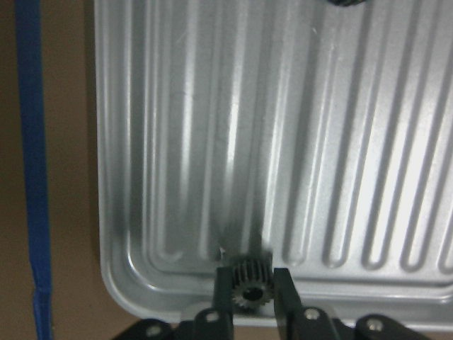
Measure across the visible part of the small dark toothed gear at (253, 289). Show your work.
Physical size ≈ 2.2 cm
Endpoints: (253, 259), (253, 309)
Apparent size = 309 - 259 = 50 px
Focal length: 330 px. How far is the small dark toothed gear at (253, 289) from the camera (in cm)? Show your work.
Distance from the camera = focal length * physical size / apparent size = 330 * 2.2 / 50 = 14.5 cm
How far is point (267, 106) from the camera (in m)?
0.143
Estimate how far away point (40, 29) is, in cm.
13.2
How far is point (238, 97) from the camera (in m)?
0.141
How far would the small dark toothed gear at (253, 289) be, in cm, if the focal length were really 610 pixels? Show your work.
Distance from the camera = focal length * physical size / apparent size = 610 * 2.2 / 50 = 26.8 cm
